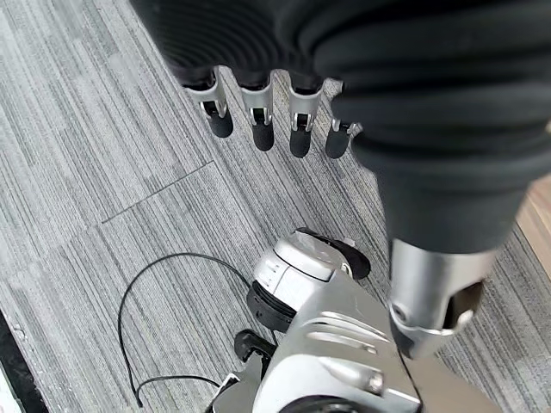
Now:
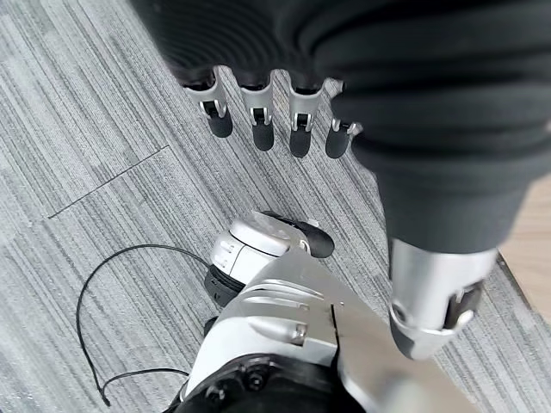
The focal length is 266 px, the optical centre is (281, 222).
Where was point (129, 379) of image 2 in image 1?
[161, 382]
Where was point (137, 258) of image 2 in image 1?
[177, 265]
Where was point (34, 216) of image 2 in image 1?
[90, 220]
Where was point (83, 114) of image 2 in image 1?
[139, 130]
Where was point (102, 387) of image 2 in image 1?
[137, 388]
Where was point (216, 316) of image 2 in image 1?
[249, 330]
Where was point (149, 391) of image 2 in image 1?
[178, 395]
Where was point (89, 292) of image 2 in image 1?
[132, 294]
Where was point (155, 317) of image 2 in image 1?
[189, 323]
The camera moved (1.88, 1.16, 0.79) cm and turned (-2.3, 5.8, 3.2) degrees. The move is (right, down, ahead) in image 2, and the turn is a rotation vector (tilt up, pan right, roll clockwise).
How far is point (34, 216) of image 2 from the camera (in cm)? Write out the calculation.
In image 1: (90, 220)
Lens distortion: small
Corrected for the turn = (90, 220) rotated by (2.3, -5.8, -3.2) degrees = (46, 221)
Shift in x = 46 - 34 = 12 px
Pixels from centre = 46 - 281 = -235 px
Depth = (focal length × move right - pixels from centre × move ahead) / shift = (266 × 1.88 - (-235) × 0.79) / 12 = (500.08 - (-185.65)) / 12 = 685.73 / 12 = 57.1 cm
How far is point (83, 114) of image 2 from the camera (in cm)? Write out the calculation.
In image 1: (139, 130)
Lens distortion: small
Corrected for the turn = (139, 130) rotated by (2.3, -5.8, -3.2) degrees = (94, 121)
Shift in x = 94 - 83 = 11 px
Pixels from centre = 94 - 281 = -187 px
Depth = (focal length × move right - pixels from centre × move ahead) / shift = (266 × 1.88 - (-187) × 0.79) / 11 = (500.08 - (-147.73)) / 11 = 647.81 / 11 = 58.9 cm
